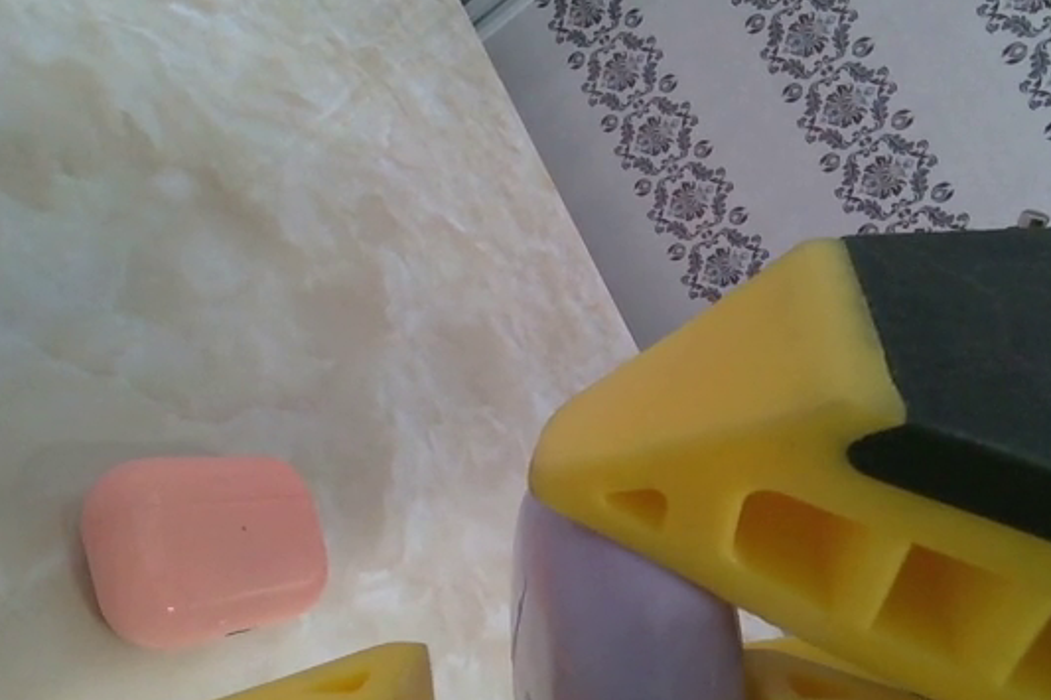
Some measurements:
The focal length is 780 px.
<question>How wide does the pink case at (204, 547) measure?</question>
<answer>Edge to edge, the pink case at (204, 547) spans 55 millimeters.</answer>
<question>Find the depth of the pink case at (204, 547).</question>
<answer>Measured from the camera, the pink case at (204, 547) is 178 millimeters away.</answer>
